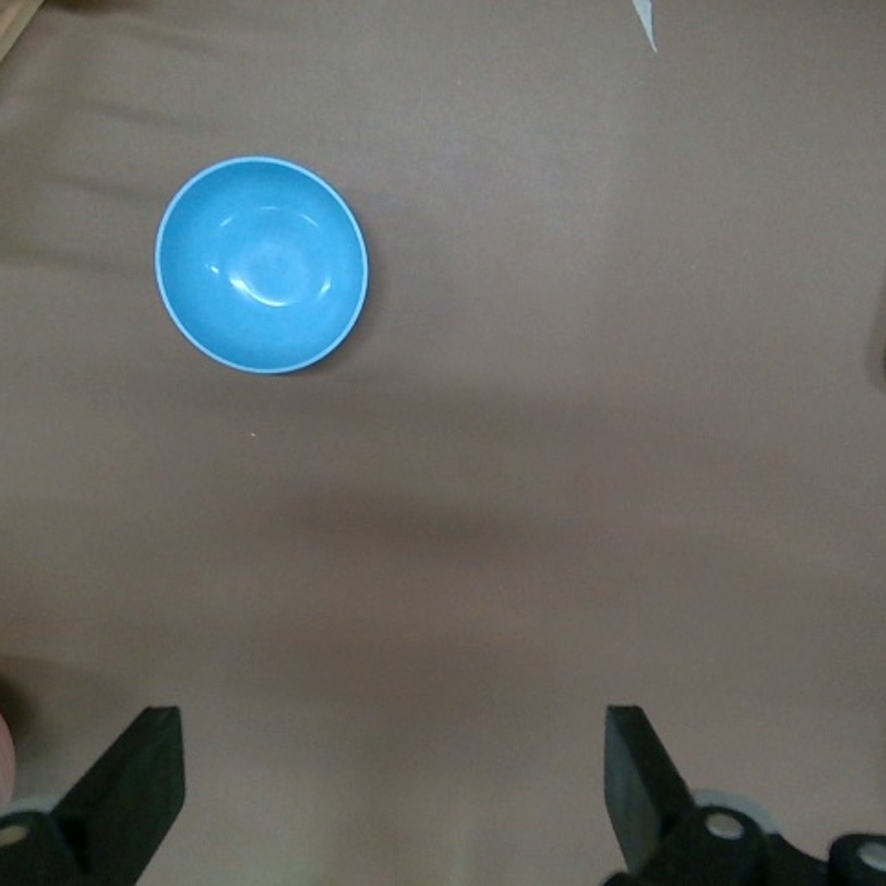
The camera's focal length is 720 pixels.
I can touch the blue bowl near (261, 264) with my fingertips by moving 11.4cm to the left, 16.1cm up and 34.2cm forward.
